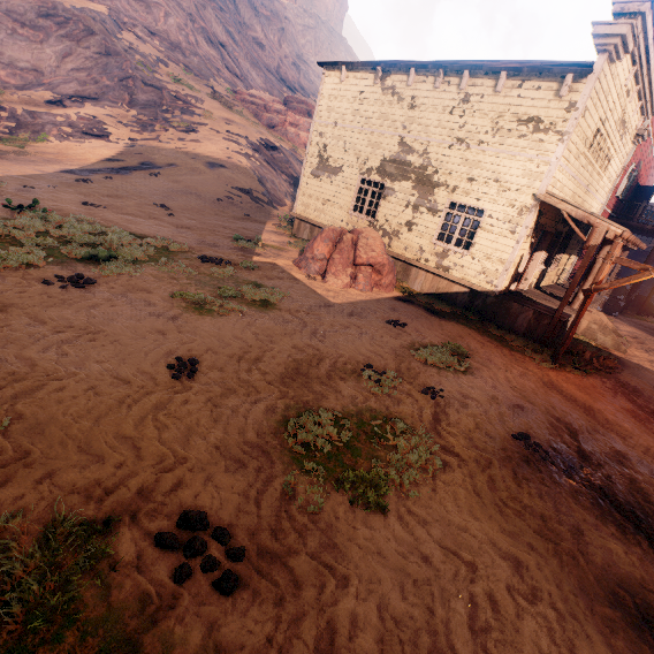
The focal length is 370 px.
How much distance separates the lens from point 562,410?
25.0ft

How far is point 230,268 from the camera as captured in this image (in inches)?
407

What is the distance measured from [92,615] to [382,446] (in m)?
3.52

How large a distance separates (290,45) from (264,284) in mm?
70169

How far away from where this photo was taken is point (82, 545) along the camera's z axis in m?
2.78

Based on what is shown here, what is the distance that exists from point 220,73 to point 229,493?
48.7m

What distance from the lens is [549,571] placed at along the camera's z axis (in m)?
3.92

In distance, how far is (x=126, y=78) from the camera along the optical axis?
28.2m

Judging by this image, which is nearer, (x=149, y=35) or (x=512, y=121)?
(x=512, y=121)

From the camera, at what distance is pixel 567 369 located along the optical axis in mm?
9992

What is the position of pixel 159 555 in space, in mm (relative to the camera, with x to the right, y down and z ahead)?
(-1356, 1846, 2987)

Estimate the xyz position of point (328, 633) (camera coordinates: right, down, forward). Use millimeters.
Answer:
(11, 2331, 2839)

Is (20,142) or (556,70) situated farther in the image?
(20,142)

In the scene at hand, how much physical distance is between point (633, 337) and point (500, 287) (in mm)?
8901

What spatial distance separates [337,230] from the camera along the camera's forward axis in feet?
40.3

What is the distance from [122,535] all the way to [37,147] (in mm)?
26087

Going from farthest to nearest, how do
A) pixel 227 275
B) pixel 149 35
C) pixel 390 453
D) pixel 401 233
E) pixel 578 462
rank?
pixel 149 35, pixel 401 233, pixel 227 275, pixel 578 462, pixel 390 453

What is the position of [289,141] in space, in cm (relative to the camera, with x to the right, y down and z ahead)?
(-392, -1940, 3804)

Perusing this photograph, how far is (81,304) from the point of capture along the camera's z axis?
6.43 meters

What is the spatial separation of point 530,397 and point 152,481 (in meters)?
7.29

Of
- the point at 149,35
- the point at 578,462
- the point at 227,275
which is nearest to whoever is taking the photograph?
the point at 578,462

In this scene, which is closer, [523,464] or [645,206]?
[523,464]

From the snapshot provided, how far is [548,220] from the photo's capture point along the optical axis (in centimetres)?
1235
